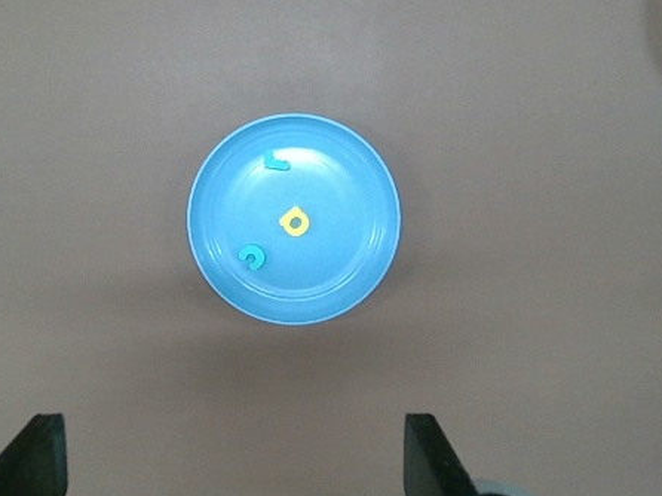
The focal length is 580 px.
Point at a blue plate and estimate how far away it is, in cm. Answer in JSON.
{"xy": [293, 216], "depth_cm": 55.4}
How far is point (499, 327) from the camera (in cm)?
56.7
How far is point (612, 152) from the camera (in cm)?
54.9
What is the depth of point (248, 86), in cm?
54.9
